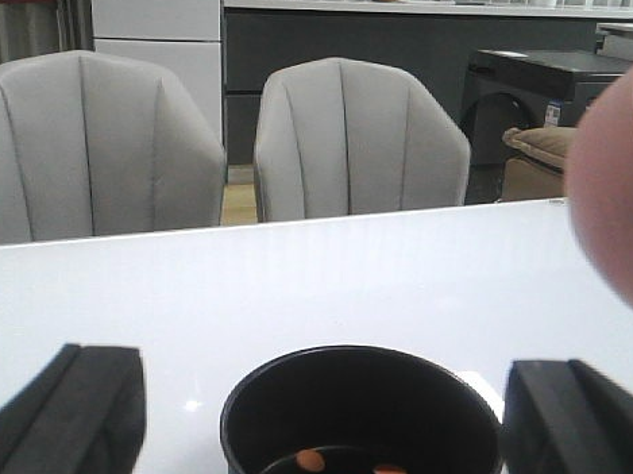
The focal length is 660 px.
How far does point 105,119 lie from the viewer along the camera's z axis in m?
1.281

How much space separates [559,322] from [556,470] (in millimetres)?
668

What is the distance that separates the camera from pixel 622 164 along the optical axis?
261 mm

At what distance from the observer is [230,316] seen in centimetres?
68.8

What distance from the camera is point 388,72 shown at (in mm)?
1440

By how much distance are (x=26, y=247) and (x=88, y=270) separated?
110 millimetres

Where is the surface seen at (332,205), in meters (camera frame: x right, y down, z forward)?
(0.035, -0.067, 1.426)

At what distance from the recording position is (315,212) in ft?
4.598

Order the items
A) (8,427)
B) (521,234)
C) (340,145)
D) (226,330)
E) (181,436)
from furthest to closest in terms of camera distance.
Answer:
(340,145) > (521,234) > (226,330) > (181,436) > (8,427)

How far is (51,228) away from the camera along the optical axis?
1.265m

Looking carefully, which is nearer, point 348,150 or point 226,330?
point 226,330

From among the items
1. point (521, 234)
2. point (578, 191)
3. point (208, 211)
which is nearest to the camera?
point (578, 191)

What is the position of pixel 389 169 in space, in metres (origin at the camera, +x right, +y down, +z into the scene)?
(0.158, -0.146, 1.429)

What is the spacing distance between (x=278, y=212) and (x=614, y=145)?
3.449ft

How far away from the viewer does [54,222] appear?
126.6 centimetres

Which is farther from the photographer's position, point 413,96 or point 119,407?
point 413,96

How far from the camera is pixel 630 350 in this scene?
66.0 centimetres

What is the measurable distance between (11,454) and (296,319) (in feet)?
2.046

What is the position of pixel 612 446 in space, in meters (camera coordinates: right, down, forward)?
(0.037, 0.026, 0.083)

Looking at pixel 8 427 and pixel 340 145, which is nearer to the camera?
pixel 8 427

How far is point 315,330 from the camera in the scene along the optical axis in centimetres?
67.2

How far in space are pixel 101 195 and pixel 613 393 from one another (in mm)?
1303

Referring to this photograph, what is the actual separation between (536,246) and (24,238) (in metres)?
0.894
